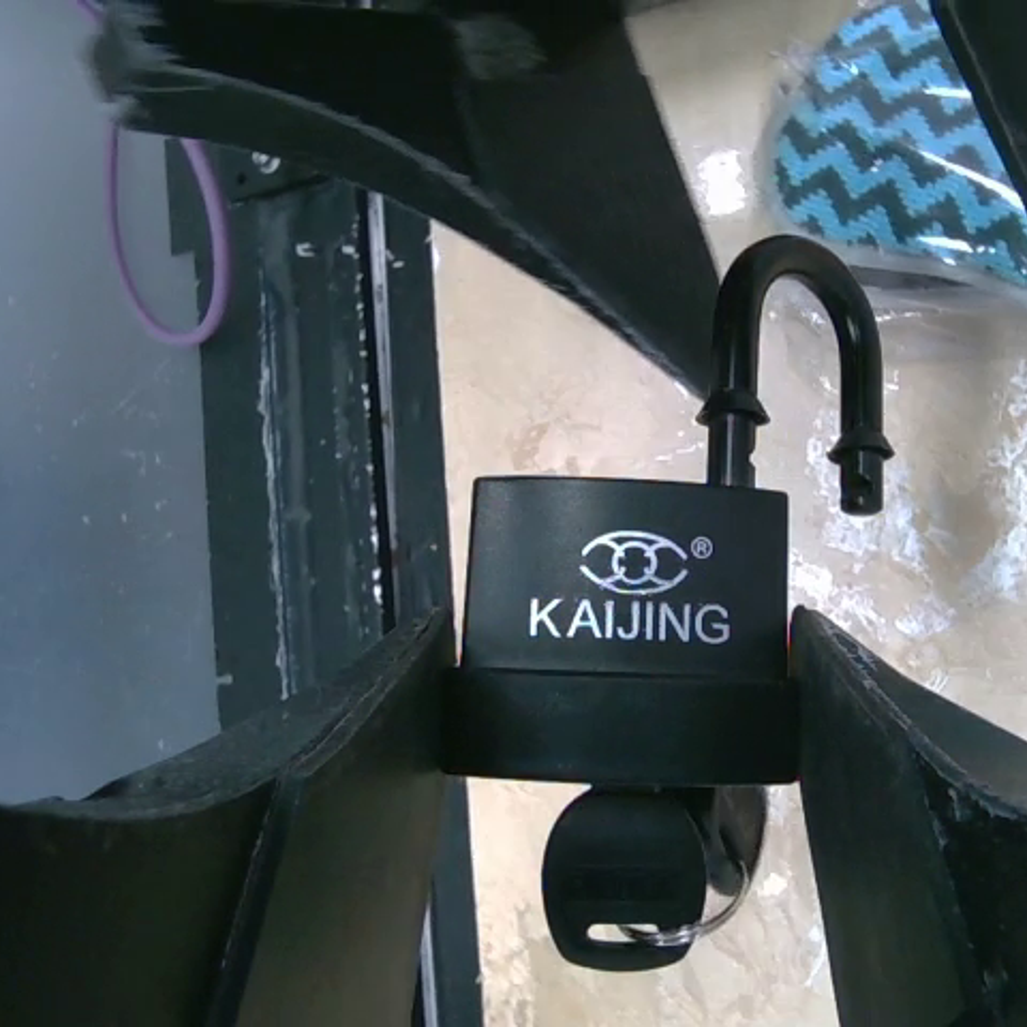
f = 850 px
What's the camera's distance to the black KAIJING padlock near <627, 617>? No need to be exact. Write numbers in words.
Thirteen centimetres.
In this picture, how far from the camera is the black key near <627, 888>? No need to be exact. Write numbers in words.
Thirteen centimetres.
